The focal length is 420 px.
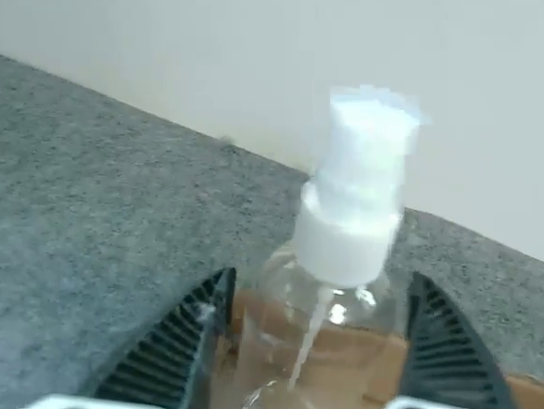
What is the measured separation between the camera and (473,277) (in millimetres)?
255

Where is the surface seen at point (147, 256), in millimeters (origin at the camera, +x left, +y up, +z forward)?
(69, -29, 233)

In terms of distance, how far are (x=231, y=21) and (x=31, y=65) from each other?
0.745 feet

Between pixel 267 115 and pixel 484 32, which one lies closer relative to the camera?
pixel 484 32

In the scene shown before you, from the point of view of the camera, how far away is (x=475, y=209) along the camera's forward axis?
0.922ft

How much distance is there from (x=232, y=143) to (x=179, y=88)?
0.201 ft

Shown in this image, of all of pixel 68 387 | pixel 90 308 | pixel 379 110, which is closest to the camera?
pixel 379 110

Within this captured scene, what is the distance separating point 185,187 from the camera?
0.944 feet

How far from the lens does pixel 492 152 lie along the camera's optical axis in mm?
258

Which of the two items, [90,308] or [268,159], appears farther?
[268,159]

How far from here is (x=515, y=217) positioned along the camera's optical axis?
271mm

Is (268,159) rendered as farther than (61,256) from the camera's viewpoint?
Yes

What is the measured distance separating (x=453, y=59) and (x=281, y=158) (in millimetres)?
140

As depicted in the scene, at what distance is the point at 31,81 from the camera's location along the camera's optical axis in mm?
377

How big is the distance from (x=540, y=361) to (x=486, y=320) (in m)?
0.03

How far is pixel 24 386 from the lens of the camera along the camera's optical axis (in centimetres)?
17.0

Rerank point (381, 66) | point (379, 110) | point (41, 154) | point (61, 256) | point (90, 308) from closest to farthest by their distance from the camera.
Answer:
point (379, 110) < point (90, 308) < point (61, 256) < point (381, 66) < point (41, 154)

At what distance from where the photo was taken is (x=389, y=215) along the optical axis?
9.0 cm

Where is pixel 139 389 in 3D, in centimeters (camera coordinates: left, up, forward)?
(2.5, -3.6, 8.2)

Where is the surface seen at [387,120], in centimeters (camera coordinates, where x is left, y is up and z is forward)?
(-2.3, 1.6, 8.2)

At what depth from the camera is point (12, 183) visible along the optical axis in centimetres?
26.6

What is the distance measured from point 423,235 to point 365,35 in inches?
5.26

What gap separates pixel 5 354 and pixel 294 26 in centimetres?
24.0
